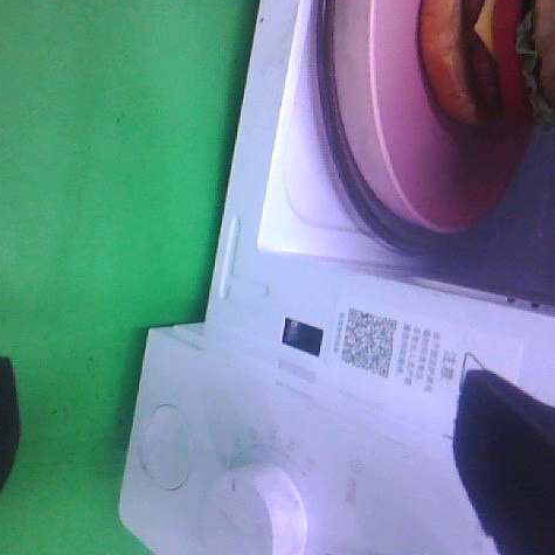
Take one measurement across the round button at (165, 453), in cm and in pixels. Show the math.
Actual span: about 3.7 cm
Edges: (165, 404), (165, 488)
Span in pixels = 488 - 404 = 84 px
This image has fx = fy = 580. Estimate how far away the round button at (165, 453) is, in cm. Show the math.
Distance from the camera = focal length * actual span / span in pixels = 580 * 3.7 / 84 = 25.5 cm
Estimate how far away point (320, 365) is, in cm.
20.7
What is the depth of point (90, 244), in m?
0.26
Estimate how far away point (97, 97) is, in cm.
25.5
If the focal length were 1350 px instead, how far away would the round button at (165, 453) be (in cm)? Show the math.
Distance from the camera = focal length * actual span / span in pixels = 1350 * 3.7 / 84 = 59.5 cm
